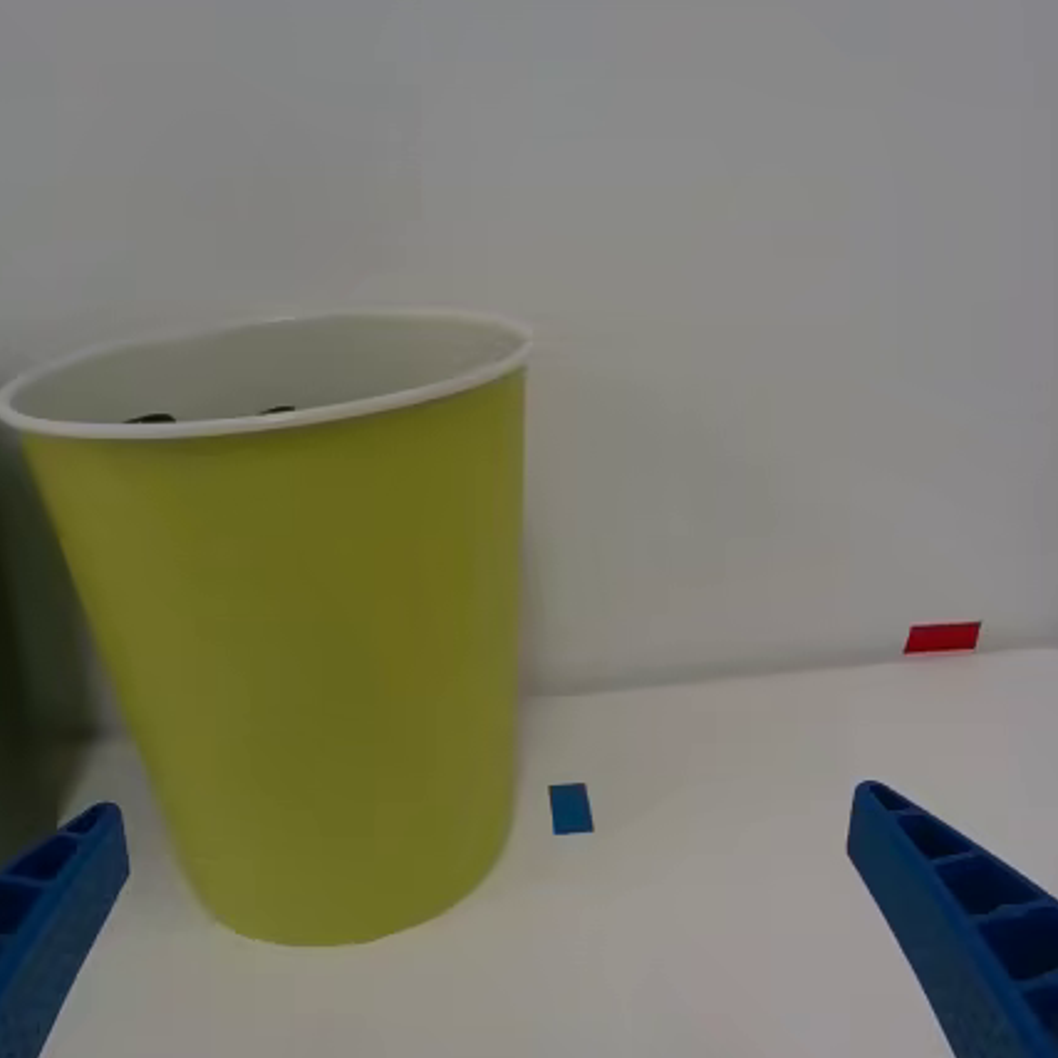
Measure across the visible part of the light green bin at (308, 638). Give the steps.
Physical span ≈ 28.3 cm
Edge pixels: (256, 325), (333, 945)
Span in the image = √((333 − 256)² + (945 − 325)²) = 625 px
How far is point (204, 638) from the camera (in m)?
0.333
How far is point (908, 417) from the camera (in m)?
0.523
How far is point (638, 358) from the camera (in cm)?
49.6
